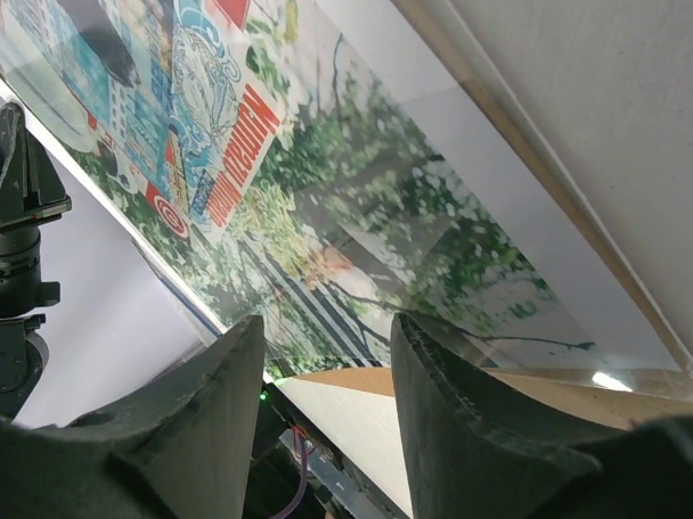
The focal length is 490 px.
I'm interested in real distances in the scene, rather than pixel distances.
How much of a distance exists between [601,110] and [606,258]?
0.03 m

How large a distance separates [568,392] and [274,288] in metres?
0.14

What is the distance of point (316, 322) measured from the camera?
215mm

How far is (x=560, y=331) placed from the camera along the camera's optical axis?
105mm

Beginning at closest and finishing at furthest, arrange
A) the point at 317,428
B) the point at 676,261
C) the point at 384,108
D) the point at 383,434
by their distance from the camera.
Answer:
the point at 676,261 < the point at 384,108 < the point at 383,434 < the point at 317,428

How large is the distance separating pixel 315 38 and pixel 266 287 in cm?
15.2

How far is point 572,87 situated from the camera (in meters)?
0.07

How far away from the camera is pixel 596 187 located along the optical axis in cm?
7.8

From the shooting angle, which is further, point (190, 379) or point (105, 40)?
point (105, 40)

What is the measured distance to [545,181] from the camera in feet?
0.27

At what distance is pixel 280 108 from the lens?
0.13 m

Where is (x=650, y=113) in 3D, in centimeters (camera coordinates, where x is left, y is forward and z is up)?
(-4.0, 6.6, 1.9)

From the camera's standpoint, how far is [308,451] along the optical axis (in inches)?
20.36

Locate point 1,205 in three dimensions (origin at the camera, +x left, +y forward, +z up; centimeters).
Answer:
(24.3, 33.7, 3.8)

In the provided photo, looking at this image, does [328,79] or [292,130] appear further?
[292,130]

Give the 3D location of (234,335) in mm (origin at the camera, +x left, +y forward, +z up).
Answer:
(27, 117, -18)

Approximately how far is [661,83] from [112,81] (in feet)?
0.71

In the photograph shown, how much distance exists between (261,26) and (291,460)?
499mm

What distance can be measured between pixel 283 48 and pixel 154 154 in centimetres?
14.6

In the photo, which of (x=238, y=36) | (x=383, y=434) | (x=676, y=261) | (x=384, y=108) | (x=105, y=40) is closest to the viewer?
(x=676, y=261)

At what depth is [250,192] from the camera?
0.593 ft

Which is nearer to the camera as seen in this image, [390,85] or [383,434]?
[390,85]

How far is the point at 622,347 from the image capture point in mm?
94
